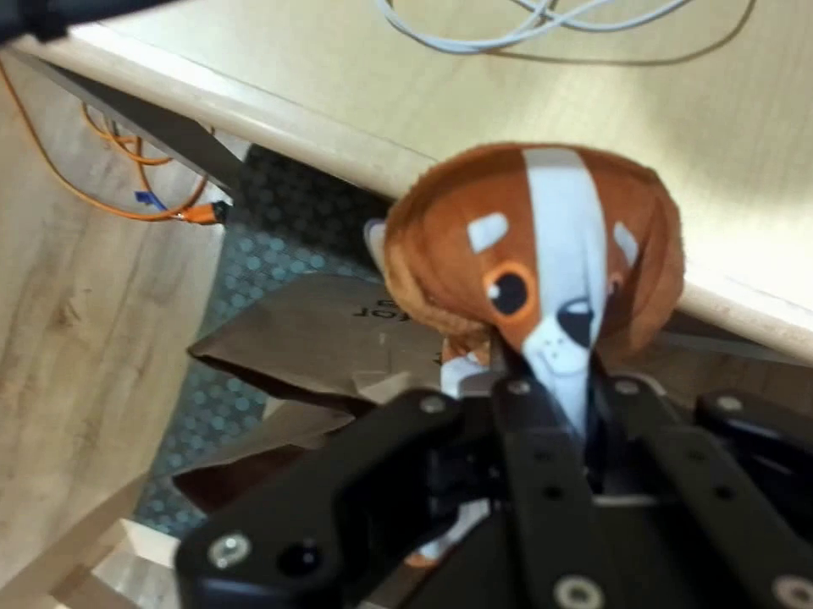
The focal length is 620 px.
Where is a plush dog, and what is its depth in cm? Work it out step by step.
Pixel: (528, 238)
Edge pixels: (386, 221), (667, 318)
Apparent size = sqrt((667 - 386)^2 + (318 - 221)^2) = 297 px
Physical size: about 7.4 cm
Depth = focal length * physical size / apparent size = 620 * 7.4 / 297 = 15.4 cm
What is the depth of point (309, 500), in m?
0.094
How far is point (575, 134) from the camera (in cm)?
35.4
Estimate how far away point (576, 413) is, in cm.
13.6
